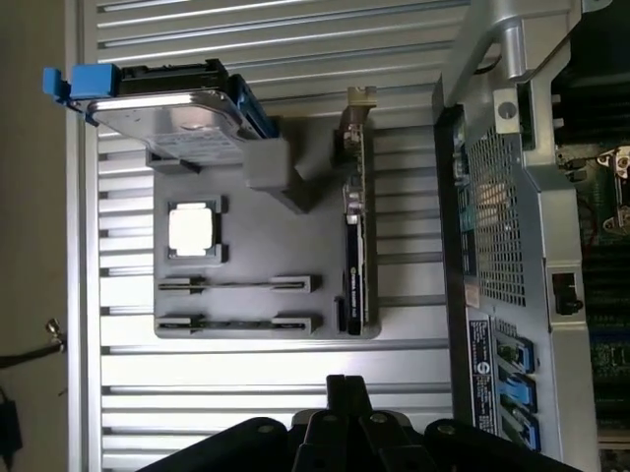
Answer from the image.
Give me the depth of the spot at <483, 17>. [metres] 0.207m or so.
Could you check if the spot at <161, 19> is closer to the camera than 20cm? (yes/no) no
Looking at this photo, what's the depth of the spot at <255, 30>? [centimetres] The camera is 39.3cm from the spot at <255, 30>.
